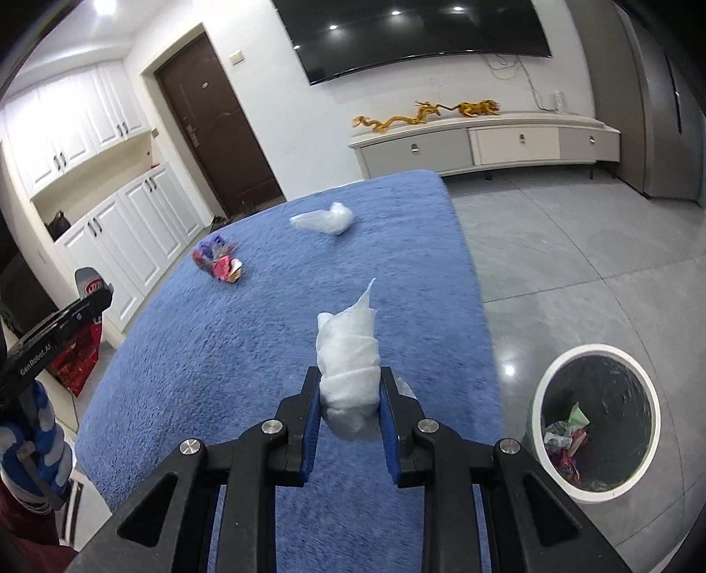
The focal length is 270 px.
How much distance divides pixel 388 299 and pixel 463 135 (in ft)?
4.551

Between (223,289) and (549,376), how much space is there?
492mm

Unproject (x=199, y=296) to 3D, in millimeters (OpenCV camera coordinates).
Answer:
(-234, -16, 381)

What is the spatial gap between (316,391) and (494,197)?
1498 millimetres

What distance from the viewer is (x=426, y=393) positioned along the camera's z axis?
0.527 ft

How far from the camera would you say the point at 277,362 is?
0.738 feet

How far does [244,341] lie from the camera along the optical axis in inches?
10.29

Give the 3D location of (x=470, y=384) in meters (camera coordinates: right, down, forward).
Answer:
(0.076, 0.048, 0.153)

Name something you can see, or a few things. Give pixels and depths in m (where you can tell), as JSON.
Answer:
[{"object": "crumpled white tissue", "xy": [349, 348], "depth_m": 0.112}, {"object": "white trash bin", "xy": [594, 423]}, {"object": "grey tiled floor", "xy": [574, 247], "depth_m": 0.786}]

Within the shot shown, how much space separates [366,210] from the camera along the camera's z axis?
378 millimetres

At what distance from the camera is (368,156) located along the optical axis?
1.275 metres

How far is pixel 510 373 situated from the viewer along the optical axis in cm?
59.0

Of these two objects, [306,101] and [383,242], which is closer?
[383,242]

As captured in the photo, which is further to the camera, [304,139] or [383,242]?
[304,139]

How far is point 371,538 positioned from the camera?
0.106 metres

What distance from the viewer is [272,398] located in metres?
0.198

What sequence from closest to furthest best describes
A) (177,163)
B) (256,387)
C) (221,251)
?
(256,387) → (221,251) → (177,163)

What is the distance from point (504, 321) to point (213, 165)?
2.712 meters
